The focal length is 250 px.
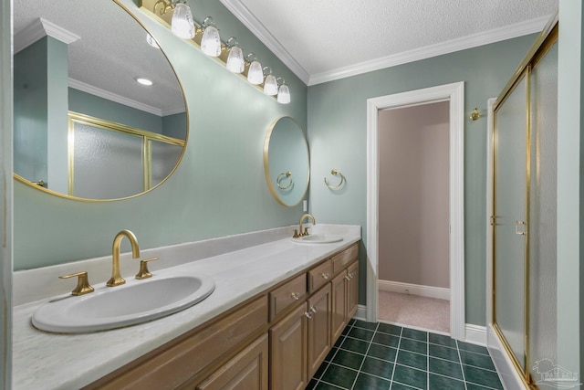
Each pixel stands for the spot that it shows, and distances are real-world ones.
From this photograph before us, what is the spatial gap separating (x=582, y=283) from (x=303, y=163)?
2.08 metres

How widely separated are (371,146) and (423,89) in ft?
2.11

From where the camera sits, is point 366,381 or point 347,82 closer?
point 366,381

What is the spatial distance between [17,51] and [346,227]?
233 cm

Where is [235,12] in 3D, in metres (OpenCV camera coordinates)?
(-0.38, -1.23, 1.68)

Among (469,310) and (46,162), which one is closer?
(46,162)

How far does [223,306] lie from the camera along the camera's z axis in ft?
2.62

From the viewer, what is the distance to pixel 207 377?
0.77 metres

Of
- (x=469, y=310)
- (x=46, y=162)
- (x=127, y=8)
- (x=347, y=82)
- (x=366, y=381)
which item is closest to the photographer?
(x=46, y=162)

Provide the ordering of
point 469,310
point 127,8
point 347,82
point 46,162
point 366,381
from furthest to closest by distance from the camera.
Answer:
point 347,82, point 469,310, point 366,381, point 127,8, point 46,162

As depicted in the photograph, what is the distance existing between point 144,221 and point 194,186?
33cm

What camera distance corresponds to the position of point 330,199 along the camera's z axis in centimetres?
258

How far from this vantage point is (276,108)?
2195mm

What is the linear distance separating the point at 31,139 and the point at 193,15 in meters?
1.07

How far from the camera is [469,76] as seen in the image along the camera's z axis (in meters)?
2.07

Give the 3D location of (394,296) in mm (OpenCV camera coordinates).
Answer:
(1236, 1219, 2998)

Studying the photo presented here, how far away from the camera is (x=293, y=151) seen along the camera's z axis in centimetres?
239

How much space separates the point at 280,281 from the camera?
114 centimetres

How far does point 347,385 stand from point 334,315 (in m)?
0.40

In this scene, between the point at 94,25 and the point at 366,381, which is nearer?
the point at 94,25

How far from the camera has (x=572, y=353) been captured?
70cm

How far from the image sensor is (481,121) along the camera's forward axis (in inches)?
79.3

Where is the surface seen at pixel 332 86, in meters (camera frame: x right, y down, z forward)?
(0.43, -1.14, 2.61)
